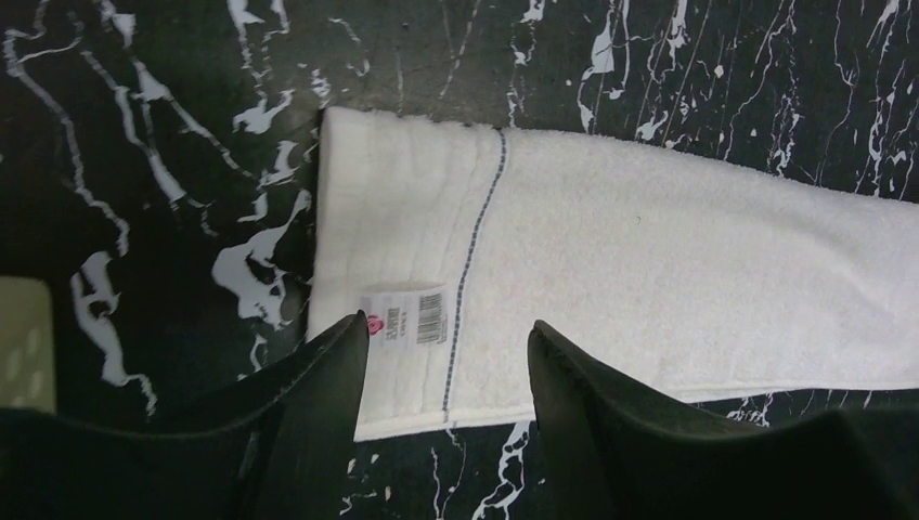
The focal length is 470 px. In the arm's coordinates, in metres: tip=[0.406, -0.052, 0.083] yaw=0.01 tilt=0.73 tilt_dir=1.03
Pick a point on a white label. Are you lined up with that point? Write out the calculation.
White label: at (406, 313)
Spot straight below the gripper: (388, 273)
Offset right in the picture ~ 0.008 m
Offset up in the picture ~ -0.020 m
Picture right, in the arm's axes = (cos(yaw), sin(yaw)) = (cos(0.01), sin(0.01)) = (1.000, 0.010)
Picture up, in the arm's axes = (-sin(yaw), cos(yaw)) = (-0.010, 1.000)
Move = offset right * picture right + offset up * picture up = 0.008 * (1.000, 0.010) + (-0.020) * (-0.010, 1.000) = (0.008, -0.020) m
Target = tip + move = (0.406, -0.052) + (0.008, -0.020) = (0.414, -0.072) m
Length of the move = sqrt(0.008**2 + (-0.020)**2) = 0.022 m
Lined up (within 0.02 m)? 0.022 >= 0.02, so no
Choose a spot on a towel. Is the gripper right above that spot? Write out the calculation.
Towel: at (722, 275)
Spot straight below the gripper: (388, 273)
Offset right in the picture ~ 0.209 m
Offset up in the picture ~ -0.026 m
Picture right, in the arm's axes = (cos(yaw), sin(yaw)) = (cos(0.01), sin(0.01)) = (1.000, 0.010)
Picture up, in the arm's axes = (-sin(yaw), cos(yaw)) = (-0.010, 1.000)
Move = offset right * picture right + offset up * picture up = 0.209 * (1.000, 0.010) + (-0.026) * (-0.010, 1.000) = (0.209, -0.024) m
Target = tip + move = (0.406, -0.052) + (0.209, -0.024) = (0.615, -0.076) m
Length of the move = sqrt(0.209**2 + (-0.024)**2) = 0.210 m
Lined up (within 0.02 m)? 0.210 >= 0.02, so no
